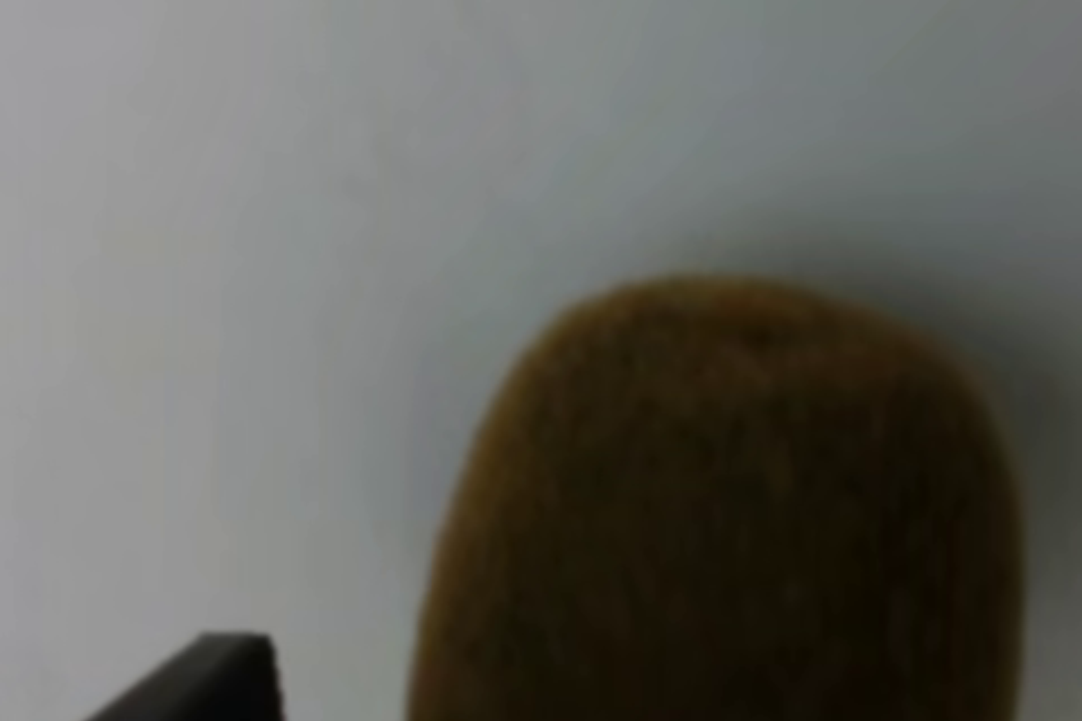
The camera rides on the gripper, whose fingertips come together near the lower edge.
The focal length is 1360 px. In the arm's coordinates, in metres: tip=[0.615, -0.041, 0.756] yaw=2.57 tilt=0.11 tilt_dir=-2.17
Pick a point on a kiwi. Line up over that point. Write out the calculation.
Kiwi: at (717, 588)
Going straight down, the gripper lands at: (768, 697)
Gap right in the image ≈ -0.004 m
Gap up in the image ≈ 0.010 m
Image right, in the arm's axes = (cos(yaw), sin(yaw)) = (cos(2.57), sin(2.57)) = (-0.841, 0.541)
Image up, in the arm's axes = (-sin(yaw), cos(yaw)) = (-0.541, -0.841)
Move = gap right × image right + gap up × image up = -0.004 × (-0.841, 0.541) + 0.010 × (-0.541, -0.841) = (-0.002, -0.011) m
Target = tip + move = (0.615, -0.041) + (-0.002, -0.011) = (0.613, -0.052) m
Length of the move = √((-0.002)² + (-0.011)²) = 0.011 m
Lined up before moving (within 0.02 m)? 0.011 < 0.02, so yes
